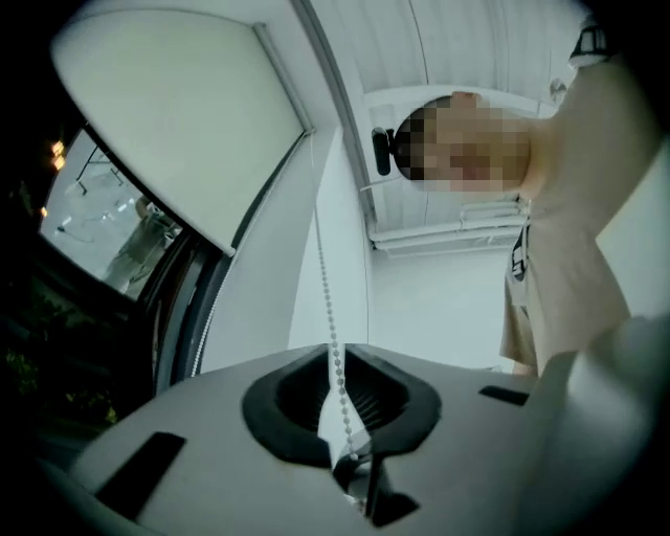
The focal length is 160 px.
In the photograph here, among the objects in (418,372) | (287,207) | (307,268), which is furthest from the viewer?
(287,207)

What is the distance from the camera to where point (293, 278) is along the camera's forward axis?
0.277 m

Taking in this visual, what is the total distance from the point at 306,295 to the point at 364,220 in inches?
63.07

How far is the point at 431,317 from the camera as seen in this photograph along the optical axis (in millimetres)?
1456

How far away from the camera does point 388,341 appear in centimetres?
146.2

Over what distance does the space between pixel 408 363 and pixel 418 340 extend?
1671 millimetres

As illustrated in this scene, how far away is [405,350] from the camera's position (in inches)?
54.13

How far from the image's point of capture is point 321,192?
16.95 inches

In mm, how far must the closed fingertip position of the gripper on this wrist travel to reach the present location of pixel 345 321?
428

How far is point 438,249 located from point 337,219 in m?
1.683

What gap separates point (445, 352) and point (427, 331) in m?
0.274

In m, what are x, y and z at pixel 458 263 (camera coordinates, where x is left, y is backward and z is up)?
(-1.472, -1.642, 0.050)

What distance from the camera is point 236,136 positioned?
1.176 ft

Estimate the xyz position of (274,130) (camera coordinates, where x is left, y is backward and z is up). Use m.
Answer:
(0.265, -0.538, 0.598)

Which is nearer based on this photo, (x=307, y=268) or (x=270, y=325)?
(x=270, y=325)

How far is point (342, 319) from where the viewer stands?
48.6 centimetres

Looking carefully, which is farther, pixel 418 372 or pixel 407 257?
pixel 407 257

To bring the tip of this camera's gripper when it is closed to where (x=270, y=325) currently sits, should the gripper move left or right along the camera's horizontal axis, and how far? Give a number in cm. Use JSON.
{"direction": "left", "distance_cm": 11.7}

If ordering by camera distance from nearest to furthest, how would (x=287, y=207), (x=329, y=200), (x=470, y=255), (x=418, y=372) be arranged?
(x=418, y=372), (x=287, y=207), (x=329, y=200), (x=470, y=255)

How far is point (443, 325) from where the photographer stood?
138.2 centimetres

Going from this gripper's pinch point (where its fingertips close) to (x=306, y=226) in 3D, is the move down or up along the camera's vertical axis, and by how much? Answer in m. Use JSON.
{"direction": "up", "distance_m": 0.144}

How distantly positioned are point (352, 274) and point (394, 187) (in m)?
1.305

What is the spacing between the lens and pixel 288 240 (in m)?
0.338

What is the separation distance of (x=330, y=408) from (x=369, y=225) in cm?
167.5

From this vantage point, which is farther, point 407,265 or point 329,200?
point 407,265

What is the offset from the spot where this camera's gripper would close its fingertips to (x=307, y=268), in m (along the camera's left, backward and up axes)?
(0.063, -0.193, 0.051)

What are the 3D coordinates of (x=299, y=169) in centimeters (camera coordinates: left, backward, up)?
(13.8, -54.8, 38.0)
